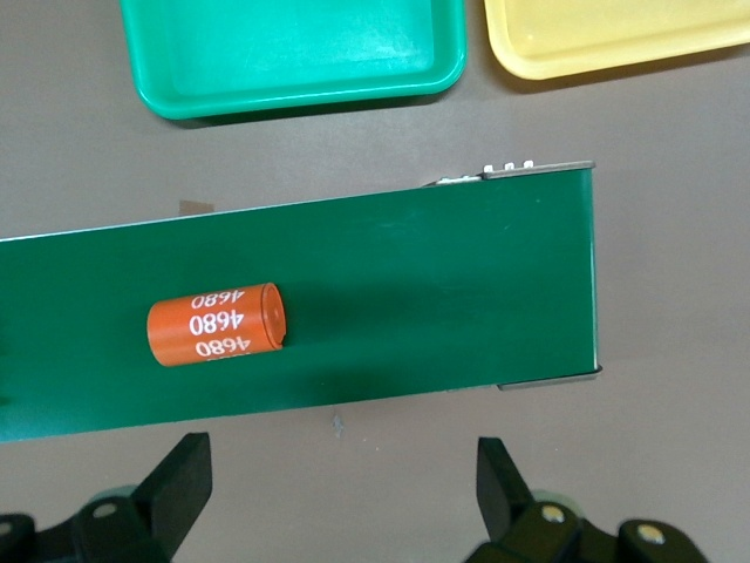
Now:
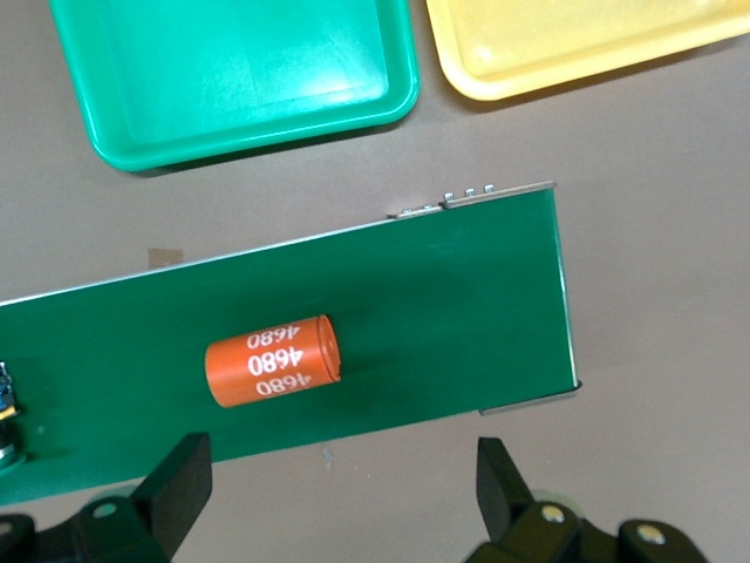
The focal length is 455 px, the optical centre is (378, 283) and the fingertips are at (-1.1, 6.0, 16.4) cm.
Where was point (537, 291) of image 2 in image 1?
[566, 269]
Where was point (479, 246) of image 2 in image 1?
[513, 219]
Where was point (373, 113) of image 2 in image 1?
[416, 82]
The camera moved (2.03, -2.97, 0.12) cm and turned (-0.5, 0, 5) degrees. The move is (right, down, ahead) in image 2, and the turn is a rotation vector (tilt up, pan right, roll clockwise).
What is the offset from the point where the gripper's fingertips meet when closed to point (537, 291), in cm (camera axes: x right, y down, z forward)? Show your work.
Same point in image 1: (566, 269)
Lens distortion: small
Without the rotation = (566, 269) rotated by (0.5, 0, -5) degrees = (564, 249)
Parallax in y = 249 − 291 = -42 px
Pixels from centre = 249 − 283 = -34 px
Depth = (focal length × move down − pixels from centre × move ahead) ÷ parallax = (455 × (-2.97) − (-34) × 0.12) ÷ (-42) = (-1351.35 − (-4.08)) ÷ (-42) = -1347.27 ÷ (-42) = 32.1 cm
Right of the camera = (x − centre x) × depth ÷ focal length = (537 − 378) × 32.1 ÷ 455 = 11.2 cm
Down from the camera = (y − centre y) × depth ÷ focal length = (291 − 283) × 32.1 ÷ 455 = 0.6 cm
Offset = (right, down, depth) − fingertips = (11.2, 0.6, 32.1) − (-1.1, 6.0, 16.4) = (12.3, -5.4, 15.7) cm
Between the fingers? no
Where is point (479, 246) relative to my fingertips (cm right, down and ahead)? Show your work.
Same point in image 1: (513, 219)
Lens distortion: small
Without the rotation = (513, 219) rotated by (0.5, 0, -5) degrees = (507, 203)
Parallax in y = 203 − 246 = -43 px
Pixels from centre = 203 − 283 = -80 px
Depth = (focal length × move down − pixels from centre × move ahead) ÷ parallax = (455 × (-2.97) − (-80) × 0.12) ÷ (-43) = (-1351.35 − (-9.6)) ÷ (-43) = -1341.75 ÷ (-43) = 31.2 cm
Right of the camera = (x − centre x) × depth ÷ focal length = (479 − 378) × 31.2 ÷ 455 = 6.9 cm
Down from the camera = (y − centre y) × depth ÷ focal length = (246 − 283) × 31.2 ÷ 455 = -2.5 cm
Offset = (right, down, depth) − fingertips = (6.9, -2.5, 31.2) − (-1.1, 6.0, 16.4) = (8.0, -8.5, 14.8) cm
Between the fingers? no
